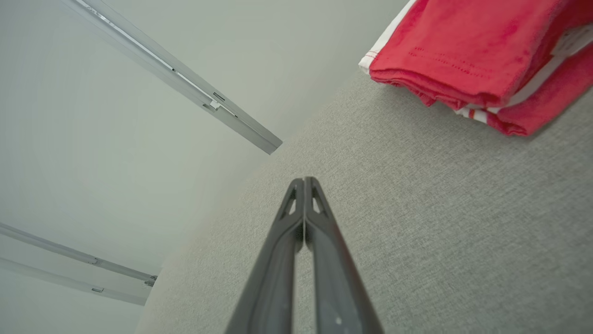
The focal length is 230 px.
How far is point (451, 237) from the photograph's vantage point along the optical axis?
0.15 metres

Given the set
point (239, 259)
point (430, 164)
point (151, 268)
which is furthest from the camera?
point (151, 268)

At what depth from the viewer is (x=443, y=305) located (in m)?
0.13

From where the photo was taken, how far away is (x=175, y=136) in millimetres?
739

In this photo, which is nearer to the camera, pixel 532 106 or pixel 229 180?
pixel 532 106

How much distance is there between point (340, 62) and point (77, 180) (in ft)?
3.29

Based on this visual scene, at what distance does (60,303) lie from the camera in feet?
2.47

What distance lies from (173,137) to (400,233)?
0.76 m

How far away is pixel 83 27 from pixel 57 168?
1.715ft

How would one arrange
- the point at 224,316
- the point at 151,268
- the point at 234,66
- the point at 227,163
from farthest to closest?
the point at 151,268, the point at 227,163, the point at 234,66, the point at 224,316

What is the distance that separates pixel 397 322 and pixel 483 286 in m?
0.06

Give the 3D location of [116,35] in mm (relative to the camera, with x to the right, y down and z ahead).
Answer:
(-459, -334, 558)

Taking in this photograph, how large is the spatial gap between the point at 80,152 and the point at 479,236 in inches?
40.99

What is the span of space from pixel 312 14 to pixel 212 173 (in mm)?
599

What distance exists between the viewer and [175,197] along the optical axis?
2.930 feet

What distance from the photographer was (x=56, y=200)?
2.791 ft

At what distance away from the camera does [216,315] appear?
0.28 m

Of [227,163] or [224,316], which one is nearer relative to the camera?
[224,316]

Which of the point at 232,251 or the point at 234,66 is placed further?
the point at 234,66

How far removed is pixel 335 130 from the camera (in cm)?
30.9

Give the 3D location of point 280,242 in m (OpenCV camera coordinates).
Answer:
(-0.005, 0.023, 0.071)

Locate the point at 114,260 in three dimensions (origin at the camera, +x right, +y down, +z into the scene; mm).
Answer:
(-897, 454, 1093)

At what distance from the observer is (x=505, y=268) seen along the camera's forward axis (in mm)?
120
